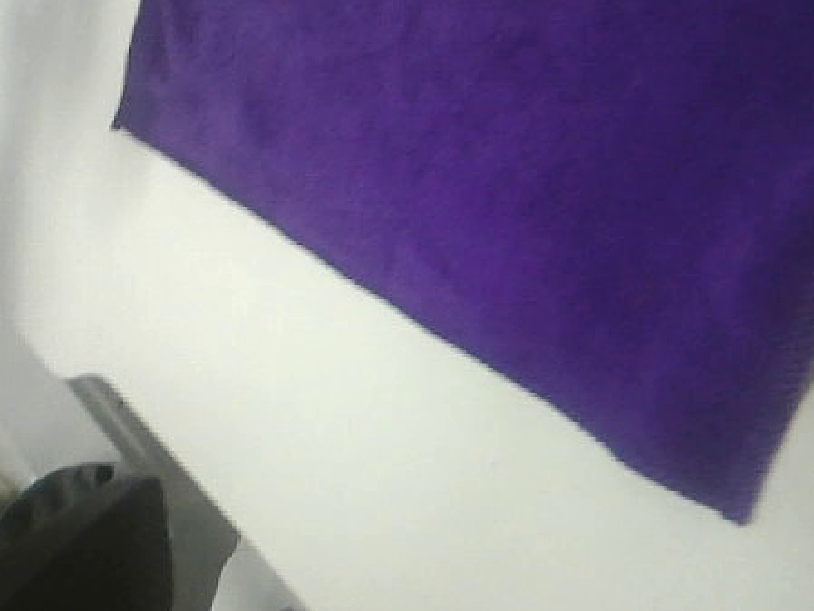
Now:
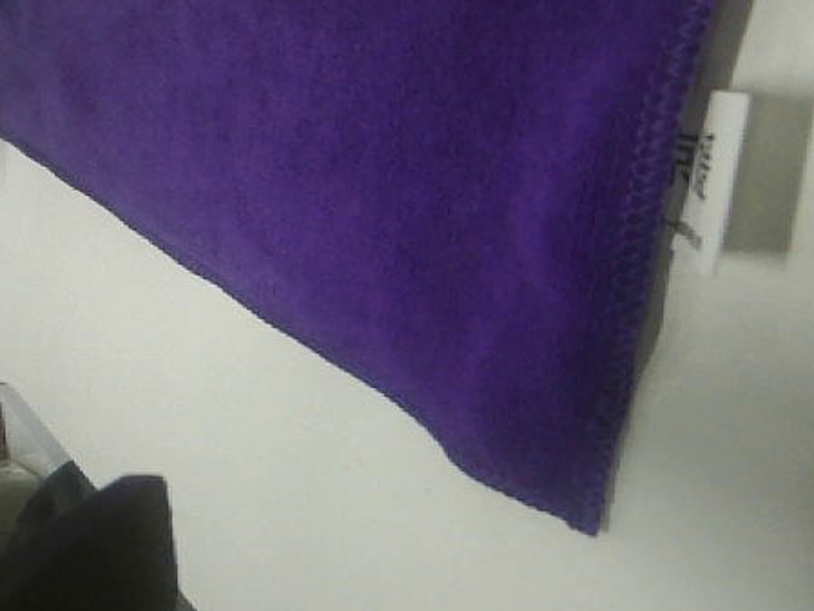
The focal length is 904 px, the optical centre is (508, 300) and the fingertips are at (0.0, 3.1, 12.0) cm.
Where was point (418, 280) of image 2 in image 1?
[601, 308]
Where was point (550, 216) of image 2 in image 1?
[745, 266]
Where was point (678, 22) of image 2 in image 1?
out of view
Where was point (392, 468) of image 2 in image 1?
[544, 466]
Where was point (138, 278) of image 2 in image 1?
[291, 288]
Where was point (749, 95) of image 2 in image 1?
out of view
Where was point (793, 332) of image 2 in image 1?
out of view
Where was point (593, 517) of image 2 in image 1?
[744, 511]
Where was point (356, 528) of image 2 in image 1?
[495, 518]
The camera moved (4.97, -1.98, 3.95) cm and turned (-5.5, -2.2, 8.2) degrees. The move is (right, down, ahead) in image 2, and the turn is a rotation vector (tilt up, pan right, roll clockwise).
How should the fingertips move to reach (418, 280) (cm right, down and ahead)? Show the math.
In image 1: (601, 308)
Lens distortion: small
With the camera's turn undone = (601, 308) rotated by (5.5, 2.2, -8.2) degrees = (631, 205)
Shift in x = 631 - 418 = 213 px
Pixels from centre = 631 - 508 = 123 px
Depth = (focal length · move right - pixels from centre · move ahead) / shift = (904 · 4.97 - 123 · 3.95) / 213 = (4492.88 - 485.85) / 213 = 4007.03 / 213 = 18.8 cm
Right of the camera = (x - centre x) · depth / focal length = (418 - 508) · 18.8 / 904 = -1.9 cm
Down from the camera = (y - centre y) · depth / focal length = (280 - 300) · 18.8 / 904 = -0.4 cm
From the fingertips = (right, down, depth) - fingertips = (-1.9, -0.4, 18.8) - (0.0, 3.1, 12.0) = (-1.9, -3.5, 6.8) cm
Between the fingers? no
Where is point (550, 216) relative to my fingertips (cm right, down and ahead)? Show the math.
In image 1: (745, 266)
Lens distortion: small
With the camera's turn undone = (745, 266) rotated by (5.5, 2.2, -8.2) degrees = (771, 141)
Shift in x = 771 - 550 = 221 px
Pixels from centre = 771 - 508 = 263 px
Depth = (focal length · move right - pixels from centre · move ahead) / shift = (904 · 4.97 - 263 · 3.95) / 221 = (4492.88 - 1038.85) / 221 = 3454.03 / 221 = 15.6 cm
Right of the camera = (x - centre x) · depth / focal length = (550 - 508) · 15.6 / 904 = 0.7 cm
Down from the camera = (y - centre y) · depth / focal length = (216 - 300) · 15.6 / 904 = -1.4 cm
From the fingertips = (right, down, depth) - fingertips = (0.7, -1.4, 15.6) - (0.0, 3.1, 12.0) = (0.7, -4.5, 3.6) cm
Between the fingers? no
